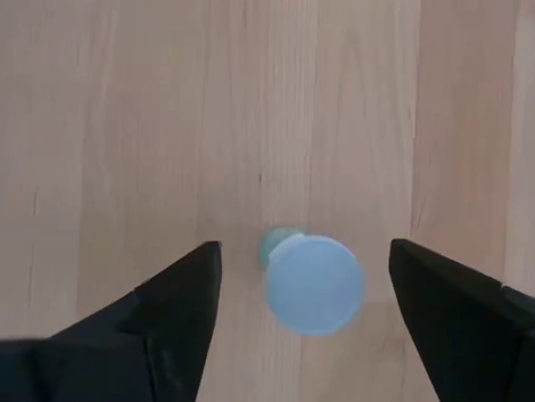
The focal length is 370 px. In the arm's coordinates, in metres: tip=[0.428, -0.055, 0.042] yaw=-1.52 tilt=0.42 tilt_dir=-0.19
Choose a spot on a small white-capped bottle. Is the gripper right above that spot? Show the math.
Small white-capped bottle: pixel (310, 281)
Where the gripper would land: (314, 258)
Gap right in the image ≈ -0.003 m
Gap up in the image ≈ -0.005 m
Image right, in the arm's axes = (cos(yaw), sin(yaw)) = (cos(-1.52), sin(-1.52)) = (0.051, -0.999)
Image up, in the arm's axes = (-sin(yaw), cos(yaw)) = (0.999, 0.051)
Move = gap right × image right + gap up × image up = -0.003 × (0.051, -0.999) + (-0.005) × (0.999, 0.051) = (-0.005, 0.003) m
Target = tip + move = (0.428, -0.055) + (-0.005, 0.003) = (0.423, -0.052) m
Length of the move = √((-0.005)² + 0.003²) = 0.006 m
Lined up (within 0.02 m)? 0.006 < 0.02, so yes
